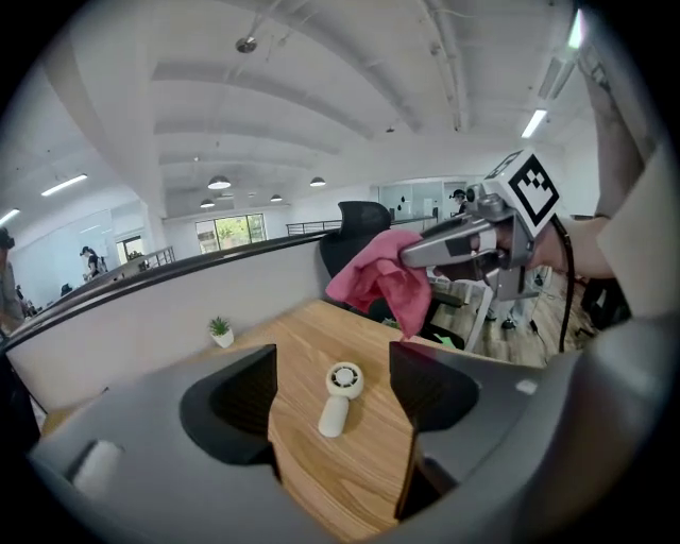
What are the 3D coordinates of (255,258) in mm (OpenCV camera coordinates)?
(-267, -35, 500)

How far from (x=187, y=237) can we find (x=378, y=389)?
7249mm

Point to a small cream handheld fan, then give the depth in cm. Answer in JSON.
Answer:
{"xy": [336, 397], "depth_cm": 24.4}

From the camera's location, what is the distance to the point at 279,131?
3.53m

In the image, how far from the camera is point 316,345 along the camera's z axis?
1.369ft

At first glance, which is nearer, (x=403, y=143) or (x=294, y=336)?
(x=294, y=336)

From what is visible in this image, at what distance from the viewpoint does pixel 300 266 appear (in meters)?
0.64

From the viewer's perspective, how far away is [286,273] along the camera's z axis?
1.957ft

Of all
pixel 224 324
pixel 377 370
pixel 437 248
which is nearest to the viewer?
pixel 437 248

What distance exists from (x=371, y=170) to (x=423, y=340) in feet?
19.05

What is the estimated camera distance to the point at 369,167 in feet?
15.98

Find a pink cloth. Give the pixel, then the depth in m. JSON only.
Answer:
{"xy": [384, 278], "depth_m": 0.192}

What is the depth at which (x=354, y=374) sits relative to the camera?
286 mm

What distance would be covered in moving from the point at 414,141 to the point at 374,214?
5078 millimetres

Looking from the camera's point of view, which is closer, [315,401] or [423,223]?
[315,401]

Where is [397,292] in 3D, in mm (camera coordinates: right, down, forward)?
(78, 30, 194)

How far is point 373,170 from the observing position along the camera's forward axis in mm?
4851

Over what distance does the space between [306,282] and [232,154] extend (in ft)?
18.51

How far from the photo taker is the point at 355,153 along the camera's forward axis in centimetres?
490.7
